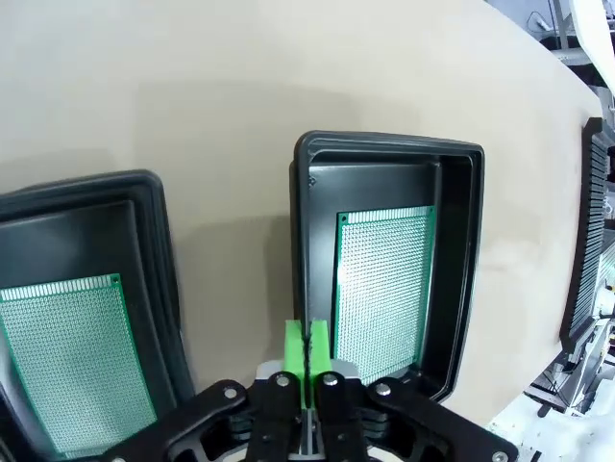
Which of the point at (126, 182) or the green perforated circuit board at (380, 284) is the shorter distance from the camera?
=> the point at (126, 182)
Depth estimate for the point at (62, 399), please.
=> approximately 0.154 m
From the camera, how far is the point at (559, 394)?
=> approximately 1.464 m
camera to the point at (264, 61) distance pls
=> approximately 0.191 m
